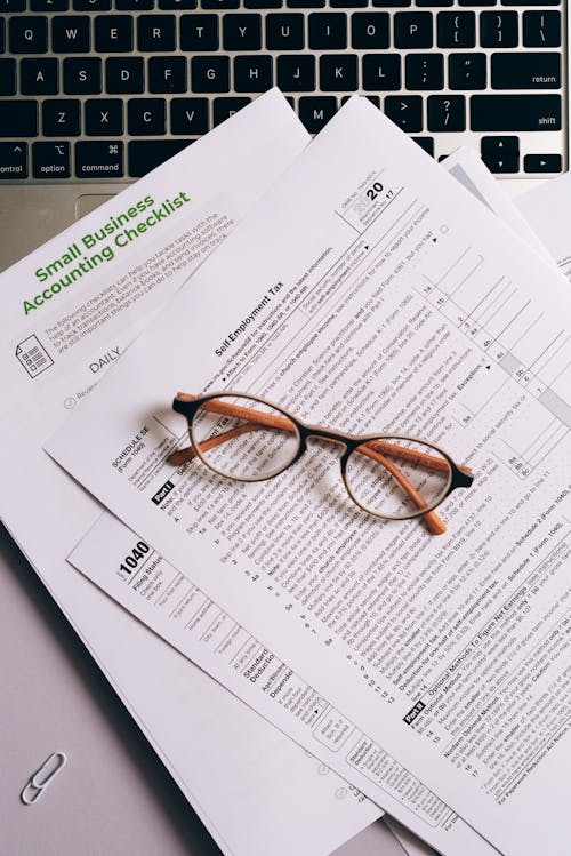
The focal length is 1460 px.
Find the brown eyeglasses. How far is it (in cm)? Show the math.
Pixel: (286, 440)
Opposite edges: (174, 408), (468, 486)
Apparent size = √((468 - 174)² + (486 - 408)²) = 304 px
Real size ≈ 13.4 cm
Distance = focal length · real size / apparent size = 1460 · 13.4 / 304 = 64.4 cm
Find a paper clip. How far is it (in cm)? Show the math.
Pixel: (42, 777)
Opposite edges: (23, 801), (63, 752)
Apparent size = √((63 - 23)² + (801 - 752)²) = 63 px
Real size ≈ 2.8 cm
Distance = focal length · real size / apparent size = 1460 · 2.8 / 63 = 64.9 cm
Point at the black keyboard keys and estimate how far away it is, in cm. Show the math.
Pixel: (515, 112)
Opposite edges: (471, 112), (560, 112)
Apparent size = 560 - 471 = 89 px
Real size ≈ 4.1 cm
Distance = focal length · real size / apparent size = 1460 · 4.1 / 89 = 67.3 cm
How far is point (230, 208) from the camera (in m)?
0.65
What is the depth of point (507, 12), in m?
0.67
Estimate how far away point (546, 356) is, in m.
0.65
